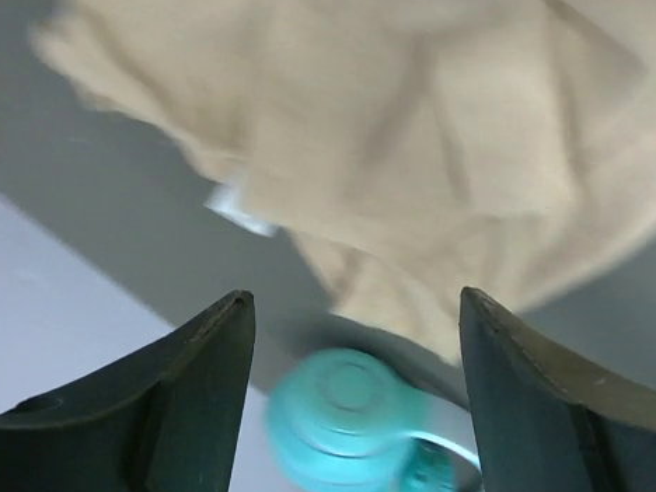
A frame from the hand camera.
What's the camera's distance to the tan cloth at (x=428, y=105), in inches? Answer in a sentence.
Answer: From the lens, the tan cloth at (x=428, y=105) is about 8.3 in away.
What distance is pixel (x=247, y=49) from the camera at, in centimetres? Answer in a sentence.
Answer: The z-distance from the camera to pixel (x=247, y=49) is 22.8 cm.
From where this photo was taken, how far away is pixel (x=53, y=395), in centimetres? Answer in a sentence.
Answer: Pixel (x=53, y=395) has a depth from the camera of 8.3 cm.
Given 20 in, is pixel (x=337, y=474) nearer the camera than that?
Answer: yes
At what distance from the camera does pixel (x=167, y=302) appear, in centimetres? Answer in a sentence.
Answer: The distance from the camera to pixel (x=167, y=302) is 40.3 cm.
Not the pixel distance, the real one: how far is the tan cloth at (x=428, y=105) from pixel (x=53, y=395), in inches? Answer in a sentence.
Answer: distance from the tan cloth at (x=428, y=105) to pixel (x=53, y=395) is roughly 6.6 in
